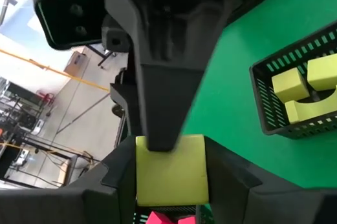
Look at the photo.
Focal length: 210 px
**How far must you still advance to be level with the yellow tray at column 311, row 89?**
15.8 cm.

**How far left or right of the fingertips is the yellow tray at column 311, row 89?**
19.1 cm right.

